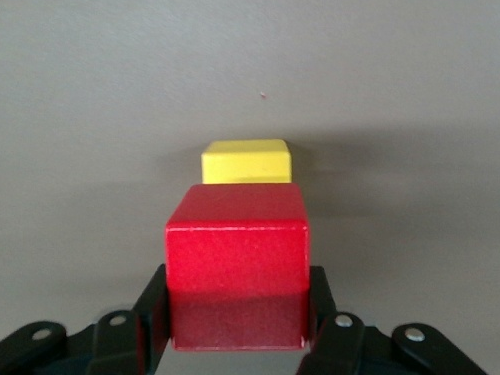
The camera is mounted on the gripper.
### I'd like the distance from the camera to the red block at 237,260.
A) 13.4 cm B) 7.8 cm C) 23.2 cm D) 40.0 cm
A)

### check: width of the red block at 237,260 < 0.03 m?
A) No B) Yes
A)

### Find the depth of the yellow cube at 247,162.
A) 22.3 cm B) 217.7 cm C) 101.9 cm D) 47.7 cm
A)

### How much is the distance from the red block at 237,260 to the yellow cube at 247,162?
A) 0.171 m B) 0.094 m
B)

